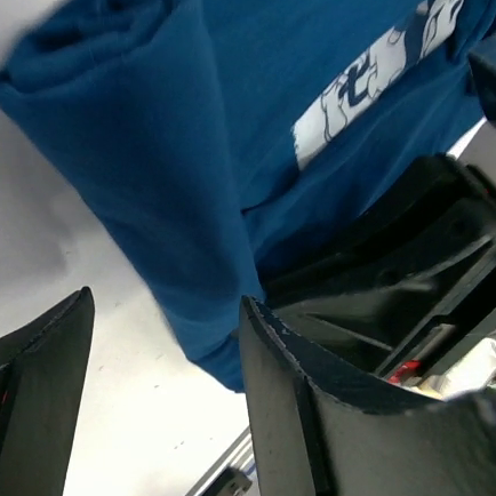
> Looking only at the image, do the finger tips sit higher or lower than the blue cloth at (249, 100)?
lower
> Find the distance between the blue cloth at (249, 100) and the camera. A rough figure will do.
163 mm
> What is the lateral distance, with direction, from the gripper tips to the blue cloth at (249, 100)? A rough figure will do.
29 mm right
